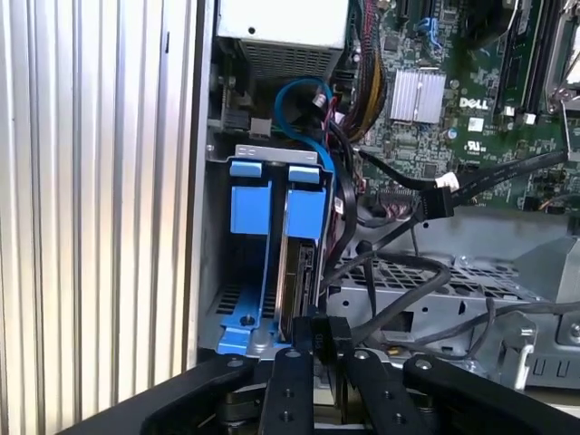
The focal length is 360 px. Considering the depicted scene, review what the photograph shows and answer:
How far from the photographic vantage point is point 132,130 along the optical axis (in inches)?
13.37

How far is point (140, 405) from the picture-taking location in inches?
3.41

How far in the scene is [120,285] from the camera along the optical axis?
1.195 feet

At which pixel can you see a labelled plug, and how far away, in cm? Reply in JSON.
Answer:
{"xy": [439, 195], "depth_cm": 15.8}

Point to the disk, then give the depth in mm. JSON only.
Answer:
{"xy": [299, 271], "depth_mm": 209}

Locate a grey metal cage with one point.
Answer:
[453, 271]

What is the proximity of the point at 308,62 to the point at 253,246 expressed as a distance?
0.623 feet

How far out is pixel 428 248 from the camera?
0.355m

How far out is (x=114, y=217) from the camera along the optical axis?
0.352m

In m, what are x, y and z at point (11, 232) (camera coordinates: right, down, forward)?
(-0.277, 0.011, 0.351)

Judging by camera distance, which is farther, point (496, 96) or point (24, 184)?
point (24, 184)

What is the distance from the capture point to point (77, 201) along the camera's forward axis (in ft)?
1.142

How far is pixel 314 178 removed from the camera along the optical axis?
18.9cm

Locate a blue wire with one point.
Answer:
(280,111)

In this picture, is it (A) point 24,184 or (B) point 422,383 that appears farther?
(A) point 24,184

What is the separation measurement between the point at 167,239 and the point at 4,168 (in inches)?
6.61

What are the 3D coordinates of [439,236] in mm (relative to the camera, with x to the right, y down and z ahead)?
(148, 15, 353)

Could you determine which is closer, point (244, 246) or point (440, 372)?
point (440, 372)

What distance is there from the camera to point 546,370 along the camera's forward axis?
0.909 feet

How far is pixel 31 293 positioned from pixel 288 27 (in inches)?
14.40

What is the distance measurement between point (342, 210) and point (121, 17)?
271 millimetres
